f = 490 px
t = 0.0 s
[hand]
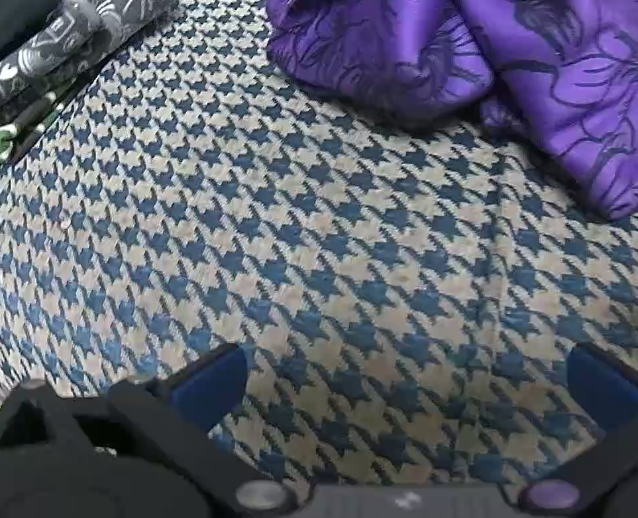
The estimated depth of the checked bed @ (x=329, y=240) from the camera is 9.7 inches.
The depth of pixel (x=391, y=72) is 8.5 inches.
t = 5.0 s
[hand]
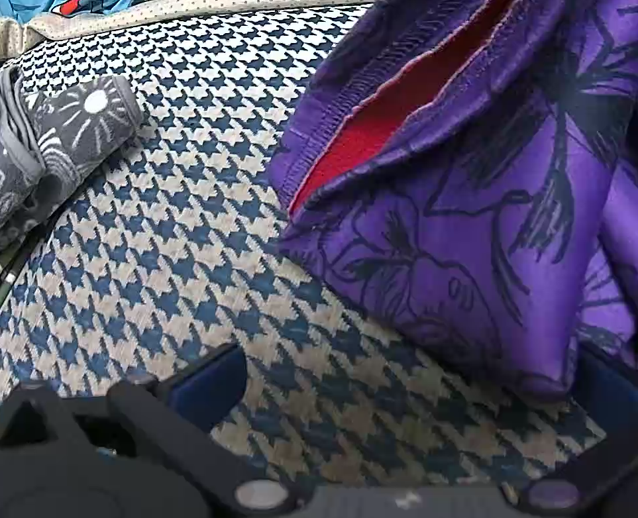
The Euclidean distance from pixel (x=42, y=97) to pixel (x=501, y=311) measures 12.6 inches.
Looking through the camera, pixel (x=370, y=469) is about 7.1 inches away.
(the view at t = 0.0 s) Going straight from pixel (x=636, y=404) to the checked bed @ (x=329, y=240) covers 6.9 inches.
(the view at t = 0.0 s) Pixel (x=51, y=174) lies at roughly 12.5 inches from the camera.
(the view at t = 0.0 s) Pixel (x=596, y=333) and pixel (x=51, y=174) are 13.9 inches apart.
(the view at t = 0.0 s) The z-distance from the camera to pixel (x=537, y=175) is 9.6 inches.
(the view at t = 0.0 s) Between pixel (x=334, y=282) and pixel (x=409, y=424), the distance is 3.0 inches.
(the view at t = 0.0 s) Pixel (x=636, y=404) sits 3.6 inches from the camera.
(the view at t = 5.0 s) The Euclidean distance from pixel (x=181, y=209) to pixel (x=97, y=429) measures 8.3 inches.
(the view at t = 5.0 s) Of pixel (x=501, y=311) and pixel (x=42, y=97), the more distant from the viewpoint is pixel (x=42, y=97).
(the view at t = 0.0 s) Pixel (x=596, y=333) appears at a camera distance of 7.5 inches.
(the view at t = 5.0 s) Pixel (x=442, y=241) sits 5.8 inches from the camera.
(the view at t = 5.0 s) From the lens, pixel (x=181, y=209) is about 11.3 inches away.
